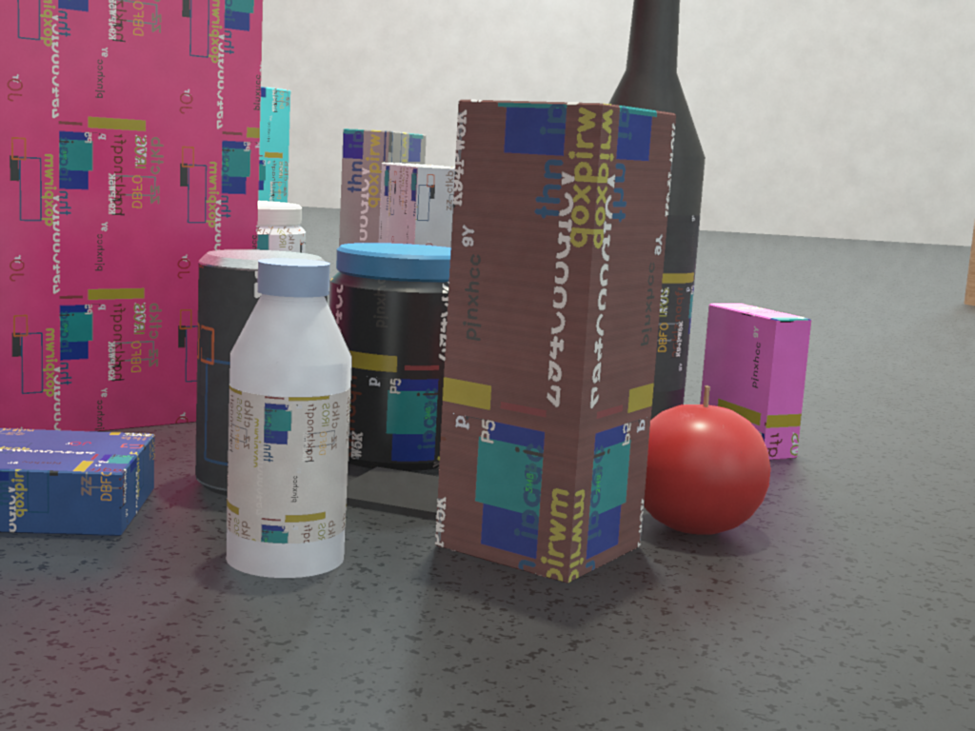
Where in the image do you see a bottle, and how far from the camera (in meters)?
(288, 427), 0.487 meters

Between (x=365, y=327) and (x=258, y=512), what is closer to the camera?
(x=258, y=512)

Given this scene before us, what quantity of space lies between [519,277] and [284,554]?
15.3 cm

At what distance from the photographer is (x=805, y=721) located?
1.296ft

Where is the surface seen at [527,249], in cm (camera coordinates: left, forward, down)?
(-1.7, 50.3, -4.9)

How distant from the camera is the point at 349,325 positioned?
66.5 cm

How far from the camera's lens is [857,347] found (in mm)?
1271

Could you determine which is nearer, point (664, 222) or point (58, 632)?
point (58, 632)

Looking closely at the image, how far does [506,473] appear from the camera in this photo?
522mm

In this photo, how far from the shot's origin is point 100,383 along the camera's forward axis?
0.720 m

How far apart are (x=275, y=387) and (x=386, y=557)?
9.9cm

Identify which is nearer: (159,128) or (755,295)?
(159,128)

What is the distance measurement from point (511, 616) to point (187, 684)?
0.133m

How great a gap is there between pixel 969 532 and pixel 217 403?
15.54 inches

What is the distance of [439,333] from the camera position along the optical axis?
662mm

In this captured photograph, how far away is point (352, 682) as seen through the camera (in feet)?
1.327

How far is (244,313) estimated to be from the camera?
1.923 ft

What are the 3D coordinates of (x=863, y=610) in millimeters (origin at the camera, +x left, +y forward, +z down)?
(-158, 500, 103)
